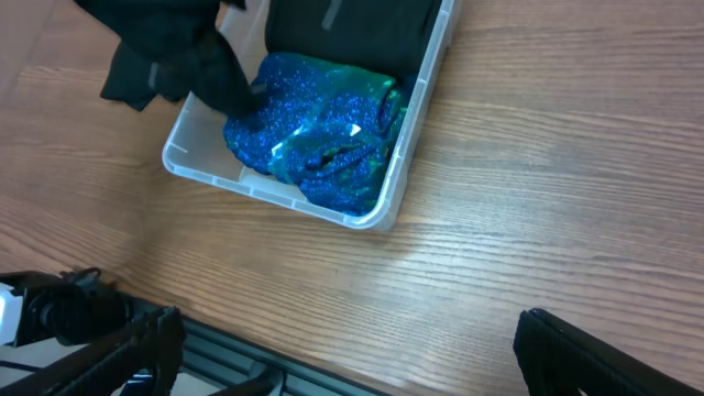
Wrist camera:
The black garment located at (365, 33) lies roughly 15.2 inches from the fingertips.
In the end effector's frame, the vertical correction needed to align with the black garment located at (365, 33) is 2.8 inches up.
